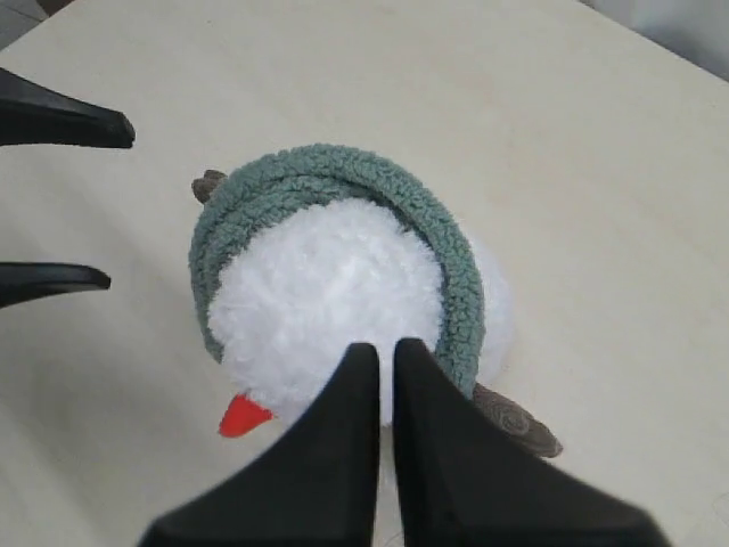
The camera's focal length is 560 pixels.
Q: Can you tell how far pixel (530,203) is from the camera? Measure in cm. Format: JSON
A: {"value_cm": 43.0}
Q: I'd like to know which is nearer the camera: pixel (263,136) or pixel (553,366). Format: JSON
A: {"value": "pixel (553,366)"}
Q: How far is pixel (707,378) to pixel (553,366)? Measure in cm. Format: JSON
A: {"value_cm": 9.7}
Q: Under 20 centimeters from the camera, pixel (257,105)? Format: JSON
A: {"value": false}
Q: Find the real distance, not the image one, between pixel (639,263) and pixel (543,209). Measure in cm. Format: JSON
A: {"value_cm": 7.6}
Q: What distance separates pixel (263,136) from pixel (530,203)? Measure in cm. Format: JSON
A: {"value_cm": 22.4}
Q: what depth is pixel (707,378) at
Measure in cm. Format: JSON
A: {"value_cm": 36.7}
